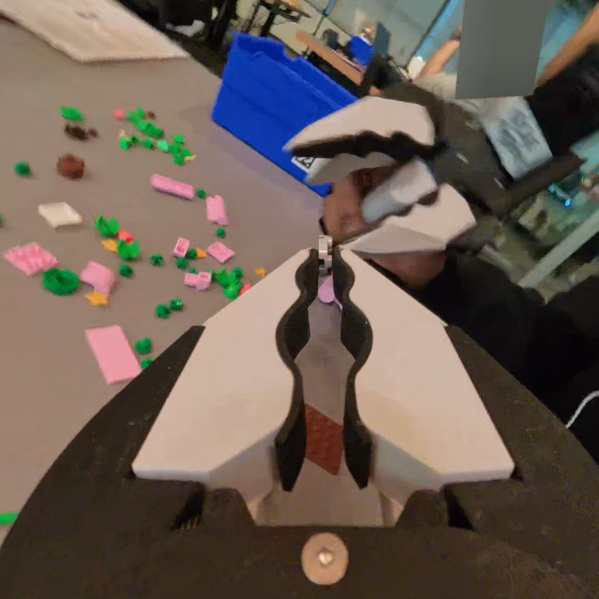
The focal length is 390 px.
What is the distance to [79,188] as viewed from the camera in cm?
28.3

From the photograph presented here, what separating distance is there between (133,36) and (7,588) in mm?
686

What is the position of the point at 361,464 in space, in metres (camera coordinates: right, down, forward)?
(0.013, 0.032, 0.077)

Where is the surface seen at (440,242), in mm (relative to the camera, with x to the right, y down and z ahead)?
(68, -28, 182)

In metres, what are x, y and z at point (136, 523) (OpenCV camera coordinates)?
(-0.023, 0.033, 0.060)

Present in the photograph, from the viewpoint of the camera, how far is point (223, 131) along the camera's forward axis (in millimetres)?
506

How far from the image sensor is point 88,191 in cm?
28.5

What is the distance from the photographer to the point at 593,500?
57 mm

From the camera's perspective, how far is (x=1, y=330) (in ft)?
0.61

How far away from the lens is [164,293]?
9.95 inches

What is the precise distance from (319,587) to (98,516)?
35 mm

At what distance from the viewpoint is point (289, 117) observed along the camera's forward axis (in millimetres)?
474

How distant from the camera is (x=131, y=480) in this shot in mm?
66

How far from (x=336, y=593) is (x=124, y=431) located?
1.79 inches

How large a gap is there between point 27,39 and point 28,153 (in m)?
0.21

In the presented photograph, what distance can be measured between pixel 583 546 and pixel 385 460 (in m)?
0.03

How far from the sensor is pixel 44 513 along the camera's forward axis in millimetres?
63
